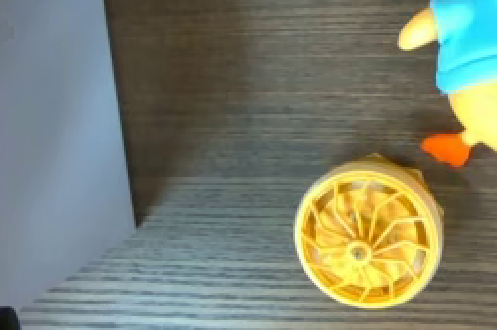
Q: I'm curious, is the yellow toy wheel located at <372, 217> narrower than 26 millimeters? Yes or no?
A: No.
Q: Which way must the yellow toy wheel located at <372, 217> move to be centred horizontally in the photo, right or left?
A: left
